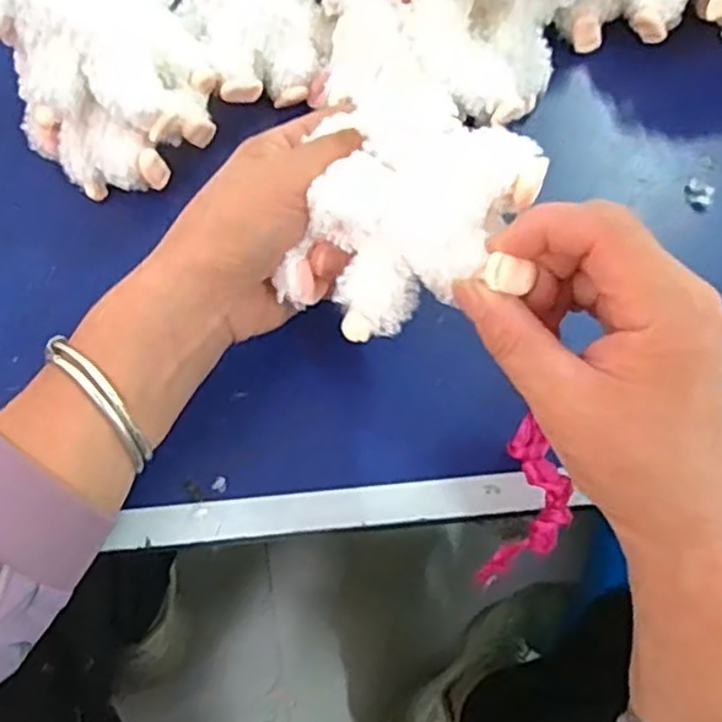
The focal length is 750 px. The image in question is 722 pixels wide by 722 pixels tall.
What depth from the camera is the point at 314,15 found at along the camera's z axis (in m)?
0.431

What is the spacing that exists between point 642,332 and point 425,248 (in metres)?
0.086

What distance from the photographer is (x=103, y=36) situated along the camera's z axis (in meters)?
0.373

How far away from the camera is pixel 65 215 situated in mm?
411

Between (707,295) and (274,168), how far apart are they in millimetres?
172

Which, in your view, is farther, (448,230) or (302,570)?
(302,570)

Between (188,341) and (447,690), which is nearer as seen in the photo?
(188,341)

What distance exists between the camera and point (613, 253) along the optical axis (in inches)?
10.17

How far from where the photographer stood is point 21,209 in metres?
0.409

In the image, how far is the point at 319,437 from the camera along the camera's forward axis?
38.4cm

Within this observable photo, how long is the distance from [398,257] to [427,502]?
0.422 ft

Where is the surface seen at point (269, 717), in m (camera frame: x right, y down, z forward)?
(-0.105, 0.398, 0.811)

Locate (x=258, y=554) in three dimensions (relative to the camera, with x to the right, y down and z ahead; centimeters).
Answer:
(-12.3, 22.7, 85.5)

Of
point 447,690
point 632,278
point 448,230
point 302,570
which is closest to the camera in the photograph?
point 632,278

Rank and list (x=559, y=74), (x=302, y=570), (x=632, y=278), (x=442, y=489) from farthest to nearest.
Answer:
(x=302, y=570) > (x=559, y=74) > (x=442, y=489) > (x=632, y=278)

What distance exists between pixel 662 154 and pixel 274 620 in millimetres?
638

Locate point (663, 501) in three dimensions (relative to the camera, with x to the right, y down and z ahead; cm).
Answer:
(10.5, 5.0, 27.0)

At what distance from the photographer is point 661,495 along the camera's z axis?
270mm

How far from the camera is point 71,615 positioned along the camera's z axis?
416 mm

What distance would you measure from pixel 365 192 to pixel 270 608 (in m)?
0.655

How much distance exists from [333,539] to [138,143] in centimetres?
60.0

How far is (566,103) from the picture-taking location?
459mm

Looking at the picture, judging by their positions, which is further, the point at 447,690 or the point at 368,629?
the point at 368,629
